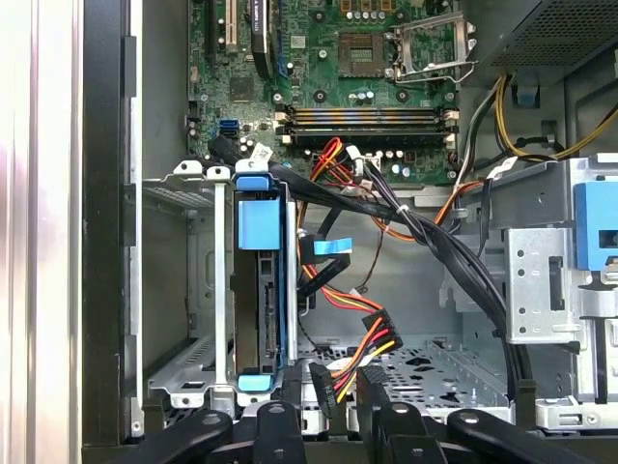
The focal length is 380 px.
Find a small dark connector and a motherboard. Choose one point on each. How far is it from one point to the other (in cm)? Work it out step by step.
Small dark connector: pixel (321, 374), depth ≈ 18.1 cm
Motherboard: pixel (291, 74), depth ≈ 35.0 cm
Difference in the image plane ≈ 21.4 cm
Depth difference = 35.0 - 18.1 = 16.9 cm
Straight-line distance = √(difference in the image plane² + depth difference²) = √(21.4² + 16.9²) = 27.3 cm
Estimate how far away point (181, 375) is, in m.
0.22
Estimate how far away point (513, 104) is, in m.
0.36
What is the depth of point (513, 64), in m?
0.32
